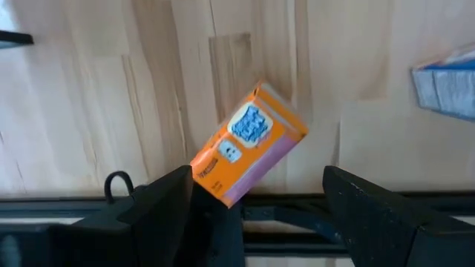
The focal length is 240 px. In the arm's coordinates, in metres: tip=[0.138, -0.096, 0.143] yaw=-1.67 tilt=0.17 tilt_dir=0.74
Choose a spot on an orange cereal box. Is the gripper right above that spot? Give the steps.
Orange cereal box: at (256, 136)
Going straight down, the gripper lands at: (263, 154)
Offset right in the picture ≈ -0.004 m
Offset up in the picture ≈ 0.011 m
Picture right, in the arm's axes = (cos(yaw), sin(yaw)) = (cos(-1.67), sin(-1.67)) = (-0.099, -0.995)
Picture up, in the arm's axes = (-sin(yaw), cos(yaw)) = (0.995, -0.099)
Move = offset right · picture right + offset up · picture up = -0.004 · (-0.099, -0.995) + 0.011 · (0.995, -0.099) = (0.011, 0.003) m
Goal = tip + move = (0.138, -0.096) + (0.011, 0.003) = (0.149, -0.093) m
Length of the move = √(0.011² + 0.003²) = 0.011 m
Lined up (within 0.02 m)? 0.011 < 0.02, so yes
